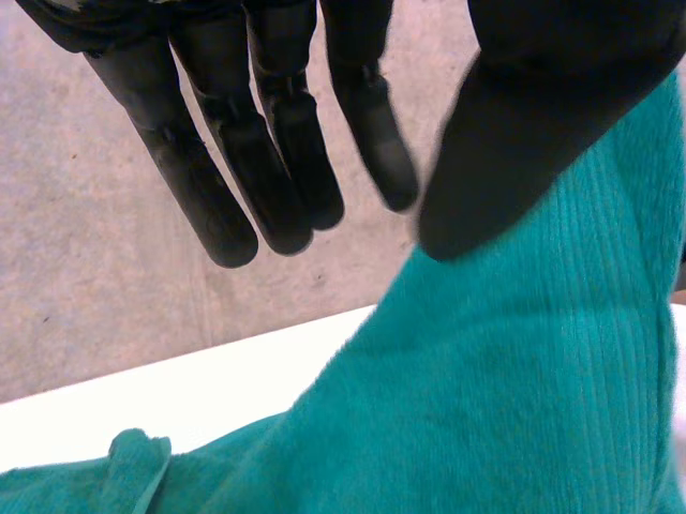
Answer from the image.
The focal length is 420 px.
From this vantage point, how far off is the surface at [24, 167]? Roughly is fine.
It's about 547 mm away.

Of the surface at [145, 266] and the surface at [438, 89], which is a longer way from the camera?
The surface at [438, 89] is the farther one.

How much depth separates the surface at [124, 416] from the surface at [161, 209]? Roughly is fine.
Around 133 mm, I think.

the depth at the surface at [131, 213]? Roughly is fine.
Somewhere near 615 mm.

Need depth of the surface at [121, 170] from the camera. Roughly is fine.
604 mm, roughly.

